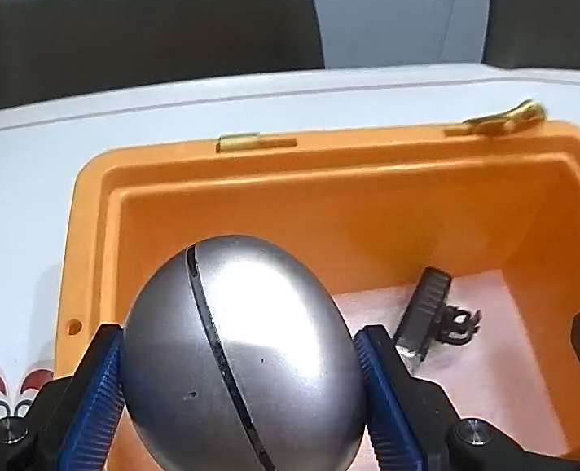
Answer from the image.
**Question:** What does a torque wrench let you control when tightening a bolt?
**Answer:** How much twisting force is applied

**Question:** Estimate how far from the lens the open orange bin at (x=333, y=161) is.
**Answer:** ~251 mm

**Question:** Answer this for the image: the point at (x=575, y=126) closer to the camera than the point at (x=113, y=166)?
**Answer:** no

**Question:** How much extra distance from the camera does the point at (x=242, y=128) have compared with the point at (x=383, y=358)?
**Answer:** ~366 mm

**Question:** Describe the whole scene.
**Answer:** A gripper with black and blue fingers holds a shiny silver, egg-shaped object over an open orange container on a white surface. Inside the container lies a small black item, and brass-colored metal pieces sit along the container's far rim. Dark shapes are visible in the background beyond the white surface.

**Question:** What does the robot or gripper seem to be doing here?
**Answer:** Holding a rounded object over a container

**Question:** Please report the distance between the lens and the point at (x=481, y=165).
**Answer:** ~265 mm

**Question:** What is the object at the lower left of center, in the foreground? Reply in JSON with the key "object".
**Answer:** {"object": "shiny silver egg-shaped object with a dark line across it"}

